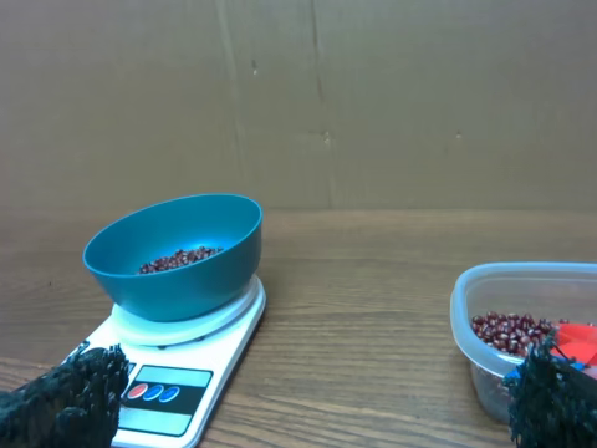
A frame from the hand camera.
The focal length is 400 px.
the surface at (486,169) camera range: 55.0 centimetres
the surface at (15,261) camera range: 63.0 centimetres
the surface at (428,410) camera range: 29.0 centimetres
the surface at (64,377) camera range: 7.7 centimetres
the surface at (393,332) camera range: 37.0 centimetres
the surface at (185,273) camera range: 32.7 centimetres
